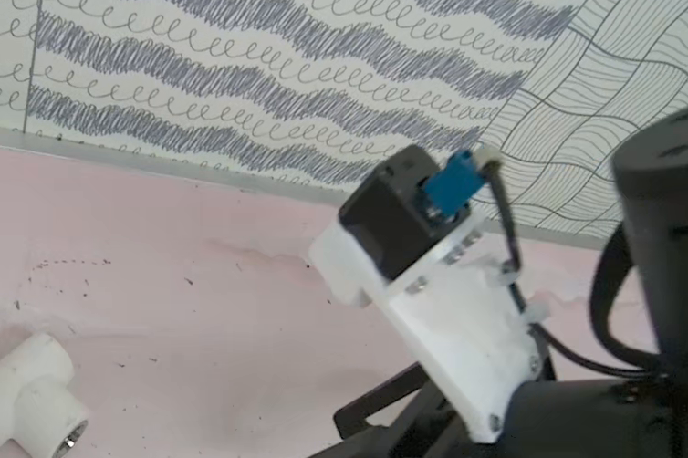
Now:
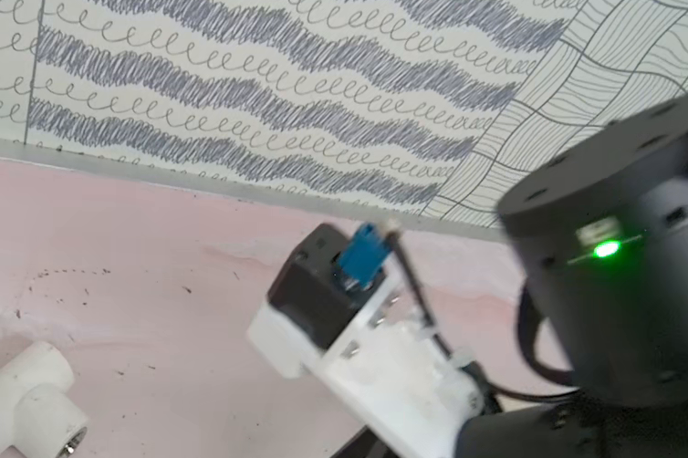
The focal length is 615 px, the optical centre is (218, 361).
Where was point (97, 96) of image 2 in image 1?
[97, 83]
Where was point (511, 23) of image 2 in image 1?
[519, 10]
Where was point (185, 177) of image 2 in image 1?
[187, 167]
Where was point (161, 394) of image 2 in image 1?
[162, 387]
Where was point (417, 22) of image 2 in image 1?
[423, 9]
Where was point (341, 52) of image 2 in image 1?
[346, 39]
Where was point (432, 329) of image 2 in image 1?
moved
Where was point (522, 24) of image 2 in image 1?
[530, 11]
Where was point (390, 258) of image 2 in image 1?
moved
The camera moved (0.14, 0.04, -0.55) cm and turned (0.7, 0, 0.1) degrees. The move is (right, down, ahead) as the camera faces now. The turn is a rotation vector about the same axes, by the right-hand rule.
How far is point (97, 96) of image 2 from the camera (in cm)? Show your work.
Match in image 1: (97, 83)
Lens distortion: small, but non-square pixels can throw off triangulation
Depth by eye ≈ 48.1 cm
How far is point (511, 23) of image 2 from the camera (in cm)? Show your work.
Match in image 1: (519, 10)
Lens distortion: small, but non-square pixels can throw off triangulation
Depth by eye ≈ 49.3 cm
